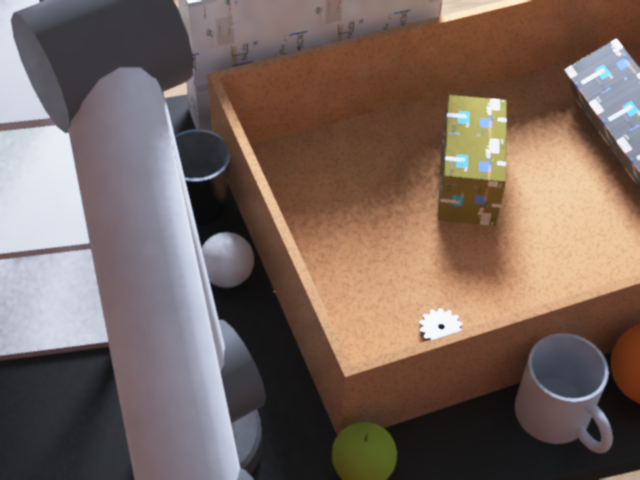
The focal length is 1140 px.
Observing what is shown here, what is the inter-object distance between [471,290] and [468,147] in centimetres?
15.3

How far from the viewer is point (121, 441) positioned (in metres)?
1.077

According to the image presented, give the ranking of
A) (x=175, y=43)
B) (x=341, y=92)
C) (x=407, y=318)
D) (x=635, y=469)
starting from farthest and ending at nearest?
1. (x=341, y=92)
2. (x=407, y=318)
3. (x=635, y=469)
4. (x=175, y=43)

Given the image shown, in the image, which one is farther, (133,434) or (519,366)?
(519,366)

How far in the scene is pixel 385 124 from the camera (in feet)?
4.377

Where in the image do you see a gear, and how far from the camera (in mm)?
(438, 323), 1151 mm

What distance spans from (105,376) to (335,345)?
25.6cm

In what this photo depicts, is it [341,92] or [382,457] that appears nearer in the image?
[382,457]

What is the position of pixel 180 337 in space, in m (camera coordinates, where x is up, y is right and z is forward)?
(-0.061, -0.087, 0.706)

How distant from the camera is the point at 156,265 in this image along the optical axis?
2.334ft

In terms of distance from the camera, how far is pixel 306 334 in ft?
3.587

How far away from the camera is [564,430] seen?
3.491ft

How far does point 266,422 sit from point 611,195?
18.75 inches

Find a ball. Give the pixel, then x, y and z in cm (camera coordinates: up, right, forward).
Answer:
(227,259), at (-2.0, -9.3, 114.7)

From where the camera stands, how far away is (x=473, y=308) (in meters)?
1.176

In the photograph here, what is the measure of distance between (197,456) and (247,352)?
0.912ft

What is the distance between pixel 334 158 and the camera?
4.264 ft

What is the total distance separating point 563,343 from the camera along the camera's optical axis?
1.074 meters

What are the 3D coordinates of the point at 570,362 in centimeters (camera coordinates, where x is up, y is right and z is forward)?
(-11.8, 24.1, 109.5)
